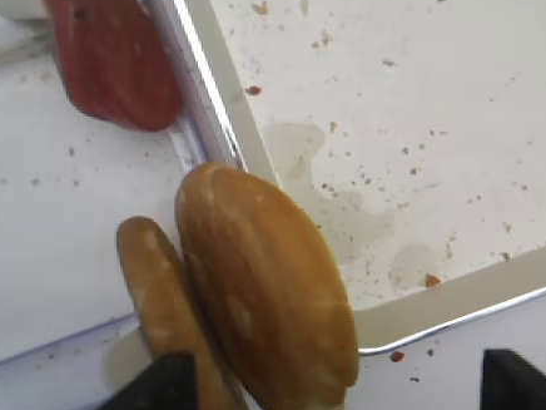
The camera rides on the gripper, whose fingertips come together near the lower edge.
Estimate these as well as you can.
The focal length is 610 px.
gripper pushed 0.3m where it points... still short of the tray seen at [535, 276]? No.
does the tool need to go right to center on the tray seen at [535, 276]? Yes.
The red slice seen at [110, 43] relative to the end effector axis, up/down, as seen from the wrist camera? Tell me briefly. Shift 0.061m up to line up.
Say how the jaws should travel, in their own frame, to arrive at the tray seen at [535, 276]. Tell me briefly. The gripper should go 0.079m right, 0.027m down and 0.119m forward.
